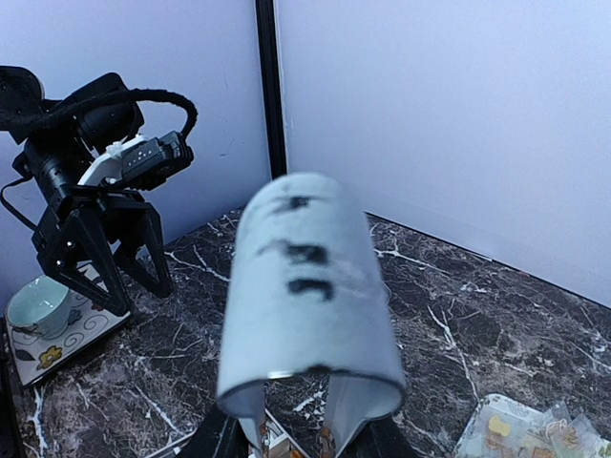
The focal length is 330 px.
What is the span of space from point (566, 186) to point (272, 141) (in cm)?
64.4

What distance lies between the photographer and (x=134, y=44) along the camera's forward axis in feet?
1.56

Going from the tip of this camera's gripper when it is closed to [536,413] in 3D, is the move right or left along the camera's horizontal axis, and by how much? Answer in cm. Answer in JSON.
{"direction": "right", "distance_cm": 25.5}

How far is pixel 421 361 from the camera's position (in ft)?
1.16

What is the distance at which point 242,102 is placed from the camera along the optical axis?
69.8 cm

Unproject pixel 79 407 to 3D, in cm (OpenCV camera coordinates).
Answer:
(-26.6, 21.8, 29.8)

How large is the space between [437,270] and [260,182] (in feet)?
1.61

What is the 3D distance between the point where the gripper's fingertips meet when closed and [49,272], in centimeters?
22.5

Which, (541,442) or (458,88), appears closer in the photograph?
(541,442)

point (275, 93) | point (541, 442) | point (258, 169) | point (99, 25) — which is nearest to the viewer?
point (541, 442)

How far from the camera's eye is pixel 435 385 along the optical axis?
321 mm

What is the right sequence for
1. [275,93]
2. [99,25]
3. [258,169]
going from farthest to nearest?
[258,169] → [275,93] → [99,25]

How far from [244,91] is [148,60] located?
24.1cm

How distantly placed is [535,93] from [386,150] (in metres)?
0.30

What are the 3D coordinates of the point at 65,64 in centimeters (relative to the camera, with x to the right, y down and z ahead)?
(-38.4, -27.4, 40.0)

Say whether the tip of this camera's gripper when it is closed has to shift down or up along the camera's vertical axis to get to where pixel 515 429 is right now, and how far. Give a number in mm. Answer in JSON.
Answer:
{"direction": "down", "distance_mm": 153}

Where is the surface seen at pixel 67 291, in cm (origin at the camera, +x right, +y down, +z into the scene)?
(-32.7, 8.8, 38.1)

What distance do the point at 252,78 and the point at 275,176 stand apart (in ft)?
0.84

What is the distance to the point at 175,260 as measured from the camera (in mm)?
564

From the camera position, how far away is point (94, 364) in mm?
358

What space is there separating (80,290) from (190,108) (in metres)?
0.16

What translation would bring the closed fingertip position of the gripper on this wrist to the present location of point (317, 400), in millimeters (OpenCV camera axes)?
(22, 133, 227)

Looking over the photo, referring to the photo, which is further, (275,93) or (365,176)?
(275,93)

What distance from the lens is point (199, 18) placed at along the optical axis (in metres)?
0.54

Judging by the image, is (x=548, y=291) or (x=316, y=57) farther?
(x=316, y=57)

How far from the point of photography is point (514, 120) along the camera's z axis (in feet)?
1.35

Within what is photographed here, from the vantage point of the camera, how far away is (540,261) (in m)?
0.46
